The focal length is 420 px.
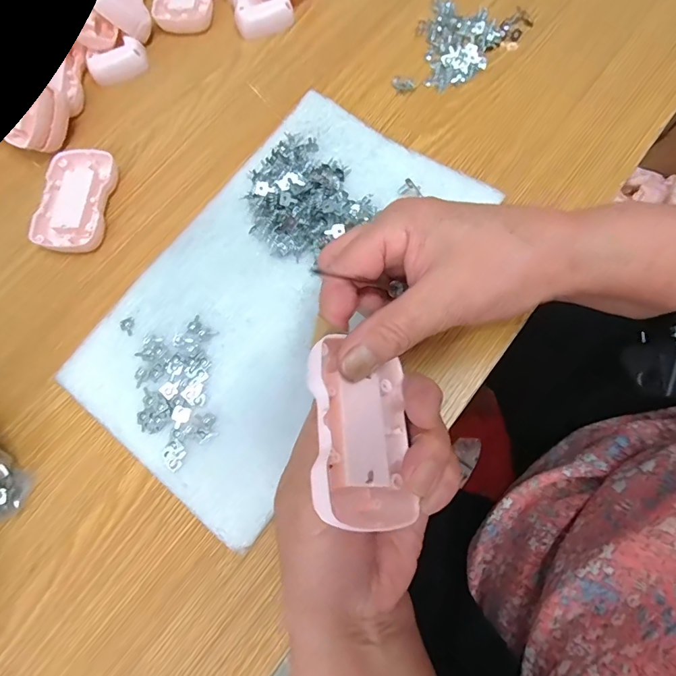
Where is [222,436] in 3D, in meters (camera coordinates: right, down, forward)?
(-0.077, 0.065, 0.279)

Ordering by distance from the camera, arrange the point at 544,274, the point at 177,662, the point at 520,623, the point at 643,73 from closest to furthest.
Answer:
the point at 544,274, the point at 177,662, the point at 520,623, the point at 643,73

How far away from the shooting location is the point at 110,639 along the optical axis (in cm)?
25.7

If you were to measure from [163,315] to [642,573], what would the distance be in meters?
0.328

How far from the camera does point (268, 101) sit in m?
0.372

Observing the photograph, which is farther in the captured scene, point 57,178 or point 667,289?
point 57,178

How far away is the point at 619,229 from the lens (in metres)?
0.196

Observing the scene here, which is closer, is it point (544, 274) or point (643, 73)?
point (544, 274)

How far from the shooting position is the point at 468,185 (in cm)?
32.1

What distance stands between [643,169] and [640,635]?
3.537 ft

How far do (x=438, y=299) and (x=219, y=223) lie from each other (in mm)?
207

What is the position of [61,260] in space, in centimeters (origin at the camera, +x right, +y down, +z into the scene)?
(-22.5, -6.3, 33.9)

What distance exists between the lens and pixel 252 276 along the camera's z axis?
0.311 metres

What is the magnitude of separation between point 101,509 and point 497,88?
0.451m

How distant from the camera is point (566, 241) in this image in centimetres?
18.9

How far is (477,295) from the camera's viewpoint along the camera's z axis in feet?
0.615

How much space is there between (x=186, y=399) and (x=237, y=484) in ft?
0.220

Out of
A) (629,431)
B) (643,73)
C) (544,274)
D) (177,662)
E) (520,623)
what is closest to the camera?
(544,274)

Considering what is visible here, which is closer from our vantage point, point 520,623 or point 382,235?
point 382,235

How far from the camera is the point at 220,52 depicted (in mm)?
392

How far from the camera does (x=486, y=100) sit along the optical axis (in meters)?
0.354

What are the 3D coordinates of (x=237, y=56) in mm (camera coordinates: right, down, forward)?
(-93, -262, 389)

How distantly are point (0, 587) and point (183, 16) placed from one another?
491mm
